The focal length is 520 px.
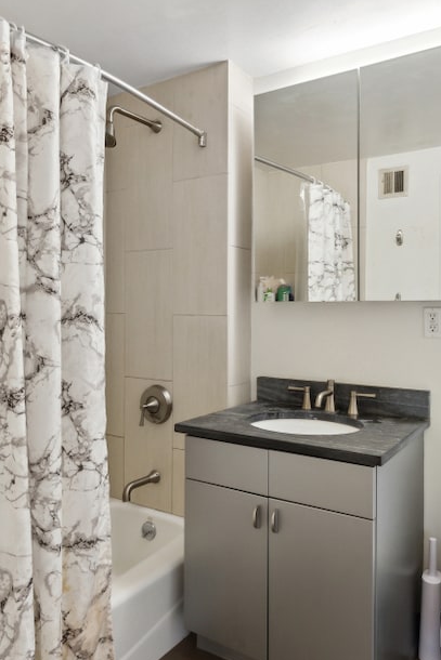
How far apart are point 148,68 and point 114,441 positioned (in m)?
1.80

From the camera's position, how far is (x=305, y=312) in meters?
2.29

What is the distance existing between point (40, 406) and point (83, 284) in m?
0.33

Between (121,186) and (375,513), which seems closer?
(375,513)

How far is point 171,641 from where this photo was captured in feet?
6.68

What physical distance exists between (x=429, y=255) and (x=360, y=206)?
35 cm

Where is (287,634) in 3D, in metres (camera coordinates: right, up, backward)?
(0.22, -0.99, -1.71)

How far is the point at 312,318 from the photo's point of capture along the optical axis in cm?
227

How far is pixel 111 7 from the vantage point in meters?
1.88

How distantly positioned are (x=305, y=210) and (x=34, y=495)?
1.51 meters

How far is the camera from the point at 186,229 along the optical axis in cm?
239

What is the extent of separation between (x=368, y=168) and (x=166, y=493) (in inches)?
67.6

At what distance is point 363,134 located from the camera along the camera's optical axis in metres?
2.03

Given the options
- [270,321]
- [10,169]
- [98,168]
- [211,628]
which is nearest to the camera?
[10,169]

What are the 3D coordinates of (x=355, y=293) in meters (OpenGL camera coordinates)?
(0.54, 0.15, -2.04)

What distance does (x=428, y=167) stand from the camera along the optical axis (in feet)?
6.18

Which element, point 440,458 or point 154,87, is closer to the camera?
point 440,458

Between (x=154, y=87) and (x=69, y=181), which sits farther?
(x=154, y=87)

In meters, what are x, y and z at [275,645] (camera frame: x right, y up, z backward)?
(0.19, -1.04, -1.74)

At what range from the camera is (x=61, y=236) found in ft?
4.59

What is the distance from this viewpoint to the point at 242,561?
70.9 inches

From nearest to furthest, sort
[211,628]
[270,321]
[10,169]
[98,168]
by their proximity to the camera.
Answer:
[10,169] → [98,168] → [211,628] → [270,321]

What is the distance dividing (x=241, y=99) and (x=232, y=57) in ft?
0.59
